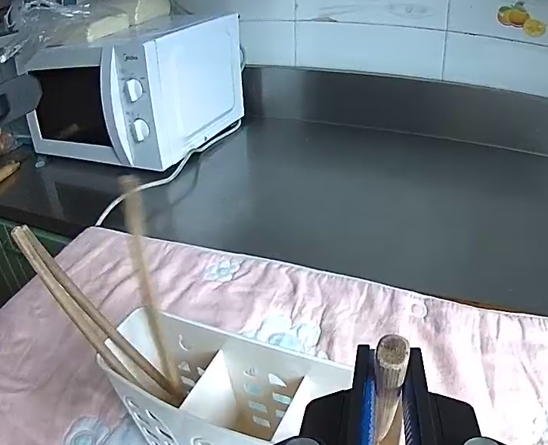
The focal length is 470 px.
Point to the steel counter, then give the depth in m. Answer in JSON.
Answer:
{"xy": [460, 184], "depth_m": 0.747}

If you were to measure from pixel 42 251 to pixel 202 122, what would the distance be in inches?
27.09

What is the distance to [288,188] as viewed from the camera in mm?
772

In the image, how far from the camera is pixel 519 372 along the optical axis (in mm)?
391

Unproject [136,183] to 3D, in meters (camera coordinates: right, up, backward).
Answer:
(-0.258, 0.073, -0.839)

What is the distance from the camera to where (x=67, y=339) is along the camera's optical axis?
49.6 cm

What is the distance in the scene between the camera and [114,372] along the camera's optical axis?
28.1 cm

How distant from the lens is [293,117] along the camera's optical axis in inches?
41.87

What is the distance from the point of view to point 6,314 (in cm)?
54.3

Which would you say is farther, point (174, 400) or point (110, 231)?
point (110, 231)

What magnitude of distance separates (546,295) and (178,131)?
0.678 meters

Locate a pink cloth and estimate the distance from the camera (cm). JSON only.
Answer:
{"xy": [498, 358], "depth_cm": 41.0}

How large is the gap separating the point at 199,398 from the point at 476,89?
823mm

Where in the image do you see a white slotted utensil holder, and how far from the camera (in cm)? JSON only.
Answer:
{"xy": [226, 415], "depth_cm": 30.5}

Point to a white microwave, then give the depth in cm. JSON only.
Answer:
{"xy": [143, 94], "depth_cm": 77.0}

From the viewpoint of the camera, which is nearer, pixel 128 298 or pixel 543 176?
pixel 128 298

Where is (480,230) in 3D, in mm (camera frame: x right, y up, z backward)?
(297, -10, -628)

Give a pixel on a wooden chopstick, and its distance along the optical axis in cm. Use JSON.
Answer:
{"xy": [388, 373], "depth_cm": 10.4}

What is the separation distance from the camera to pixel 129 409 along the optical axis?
30.0 centimetres

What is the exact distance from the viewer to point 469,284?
53.0 cm

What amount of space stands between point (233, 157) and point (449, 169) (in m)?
0.409

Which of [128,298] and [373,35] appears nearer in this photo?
[128,298]
